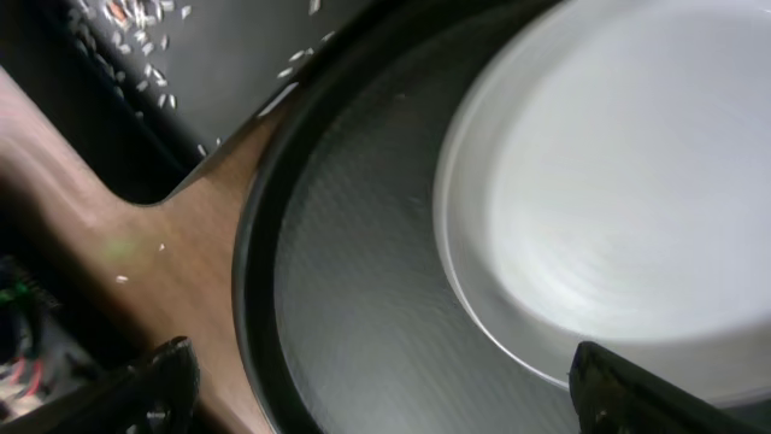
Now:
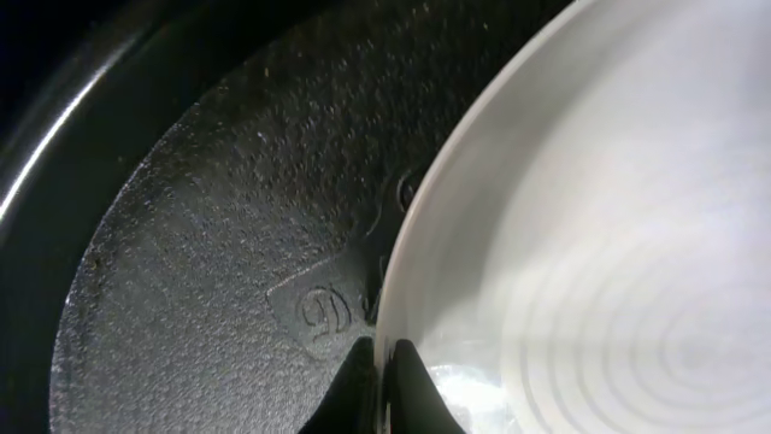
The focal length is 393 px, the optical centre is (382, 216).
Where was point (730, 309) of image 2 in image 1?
[653, 204]
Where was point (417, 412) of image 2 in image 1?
on the gripper
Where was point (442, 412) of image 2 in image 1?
on the gripper
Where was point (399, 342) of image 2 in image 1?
on the gripper
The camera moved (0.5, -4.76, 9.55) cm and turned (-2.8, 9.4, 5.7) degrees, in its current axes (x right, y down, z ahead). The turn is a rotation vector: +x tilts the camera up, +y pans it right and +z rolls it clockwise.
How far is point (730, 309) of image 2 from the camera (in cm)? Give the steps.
Match in image 1: (653, 204)
Lens distortion: small
Corrected for the turn = (653, 204) rotated by (2.8, -9.4, -5.7) degrees = (565, 165)
Shift in x = 565 − 730 = -165 px
Pixels from centre = 565 − 382 = 183 px
Depth = (focal length × move right − pixels from centre × move ahead) / shift = (393 × 0.5 − 183 × 9.55) / (-165) = (196.5 − 1747.65) / (-165) = -1551.15 / (-165) = 9.4 cm
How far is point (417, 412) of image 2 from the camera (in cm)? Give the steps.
Match in image 1: it moves with the camera, so can't triangulate
Depth ≈ 6.0 cm
